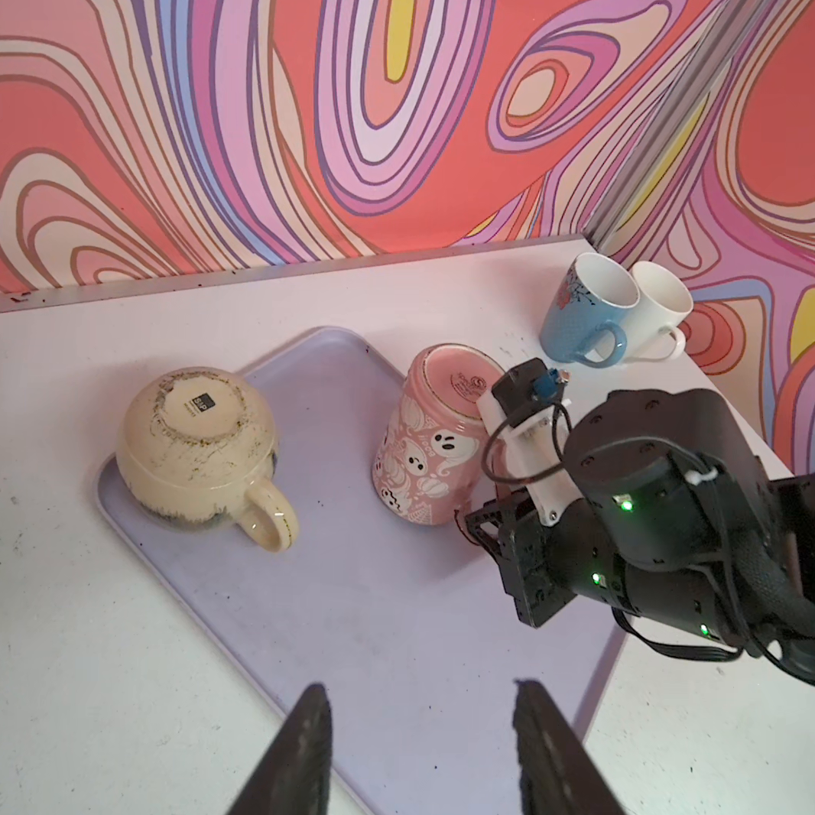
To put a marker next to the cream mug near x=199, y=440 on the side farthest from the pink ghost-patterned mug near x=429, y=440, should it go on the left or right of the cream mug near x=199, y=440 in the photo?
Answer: left
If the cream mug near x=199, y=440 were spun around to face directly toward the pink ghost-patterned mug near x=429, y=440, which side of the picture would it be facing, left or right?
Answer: right
